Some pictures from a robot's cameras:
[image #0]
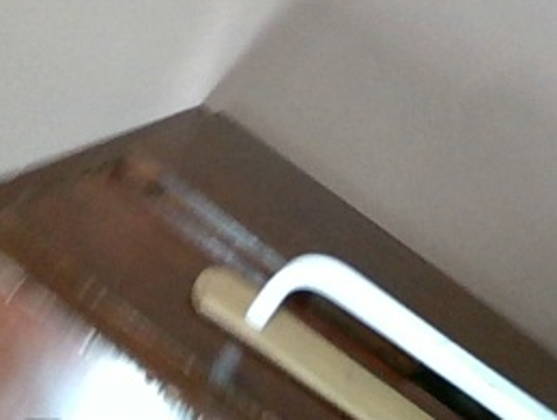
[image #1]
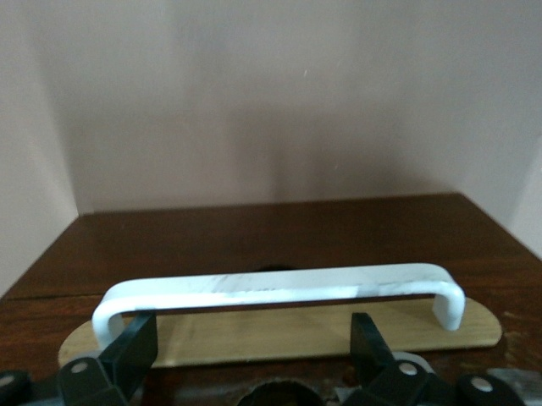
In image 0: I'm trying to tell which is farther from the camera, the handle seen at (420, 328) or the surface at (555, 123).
The surface at (555, 123)
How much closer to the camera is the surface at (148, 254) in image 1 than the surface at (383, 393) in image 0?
5.1 centimeters
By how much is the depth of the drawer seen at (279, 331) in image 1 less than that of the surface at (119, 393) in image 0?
8.2 centimeters
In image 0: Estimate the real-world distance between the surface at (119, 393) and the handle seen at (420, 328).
9.7 centimeters
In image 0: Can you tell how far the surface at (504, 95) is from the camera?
39.2 centimeters
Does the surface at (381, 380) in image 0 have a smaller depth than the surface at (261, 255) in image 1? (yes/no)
No
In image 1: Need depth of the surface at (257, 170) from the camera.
27.7 centimeters
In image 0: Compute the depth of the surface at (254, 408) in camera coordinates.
24.9 centimeters
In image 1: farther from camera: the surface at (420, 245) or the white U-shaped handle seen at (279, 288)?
The surface at (420, 245)
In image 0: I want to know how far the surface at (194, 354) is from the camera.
25.2 centimeters
